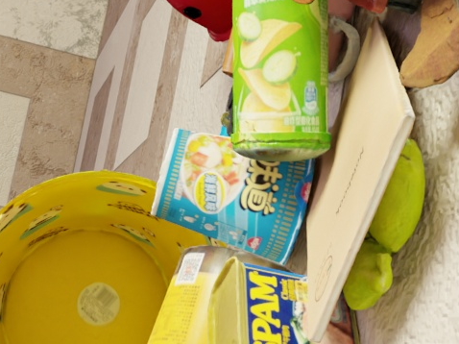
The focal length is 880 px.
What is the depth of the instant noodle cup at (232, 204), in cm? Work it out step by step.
Edge pixels: (159, 172), (305, 215)
Physical size ≈ 11.8 cm
Size in the image = √((305 − 159)² + (215 − 172)²) = 152 px
Distance = focal length × physical size / size in the image = 880 × 11.8 / 152 = 68.3 cm
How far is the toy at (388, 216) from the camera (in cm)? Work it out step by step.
Edge pixels: (420, 151), (352, 310)
Physical size ≈ 10.2 cm
Size in the image = √((420 − 352)² + (310 − 151)²) = 173 px
Distance = focal length × physical size / size in the image = 880 × 10.2 / 173 = 51.9 cm
